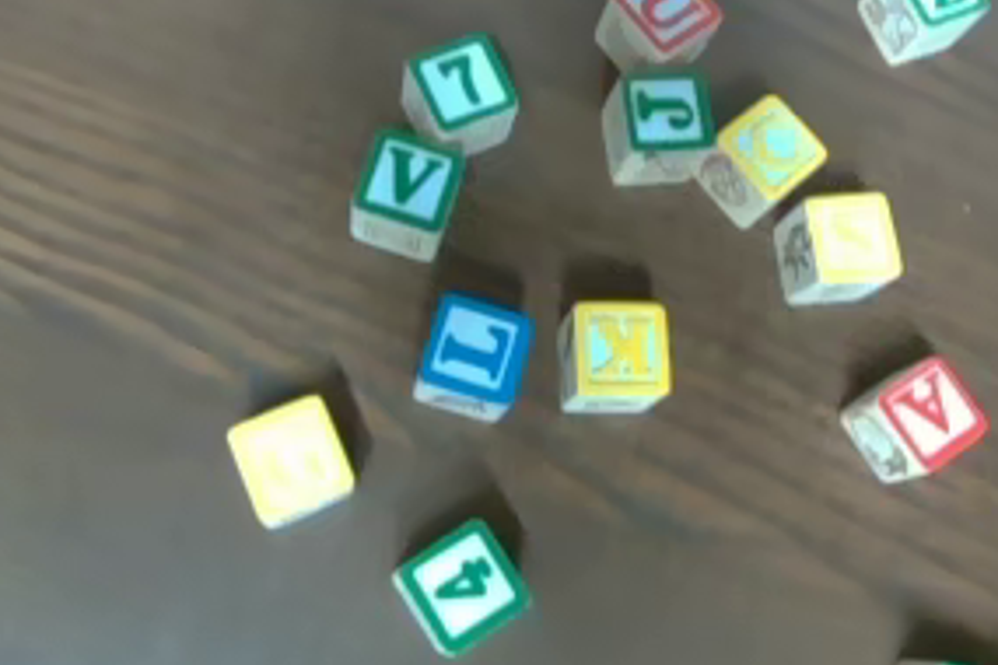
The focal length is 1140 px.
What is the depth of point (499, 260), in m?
0.398
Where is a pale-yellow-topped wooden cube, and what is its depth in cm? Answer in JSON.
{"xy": [842, 264], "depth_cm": 38.1}
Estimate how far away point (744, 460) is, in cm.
39.0
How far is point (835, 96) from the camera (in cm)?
43.3
